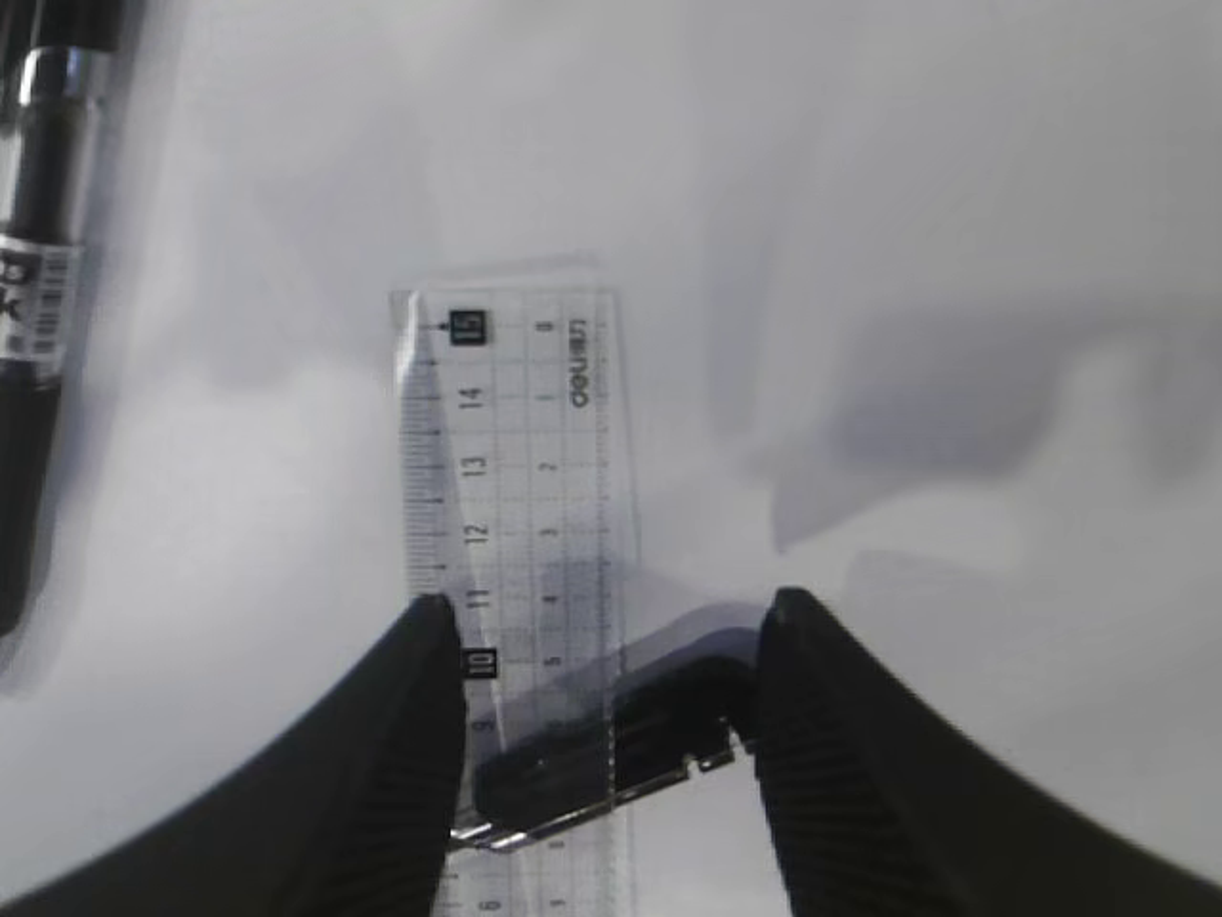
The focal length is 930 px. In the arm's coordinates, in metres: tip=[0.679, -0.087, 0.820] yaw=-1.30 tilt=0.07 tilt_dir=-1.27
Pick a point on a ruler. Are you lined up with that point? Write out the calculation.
Ruler: pixel (510, 516)
Going straight down, the gripper lands at: (592, 522)
Offset right in the image ≈ -0.012 m
Offset up in the image ≈ 0.001 m
Image right, in the arm's axes = (cos(yaw), sin(yaw)) = (cos(-1.30), sin(-1.30)) = (0.267, -0.964)
Image up, in the arm's axes = (-sin(yaw), cos(yaw)) = (0.964, 0.267)
Move = offset right · image right + offset up · image up = -0.012 · (0.267, -0.964) + 0.001 · (0.964, 0.267) = (-0.002, 0.012) m
New position = tip + move = (0.679, -0.087) + (-0.002, 0.012) = (0.677, -0.075) m
Length of the move = √((-0.002)² + 0.012²) = 0.012 m
Lined up (within 0.02 m)? 0.012 < 0.02, so yes
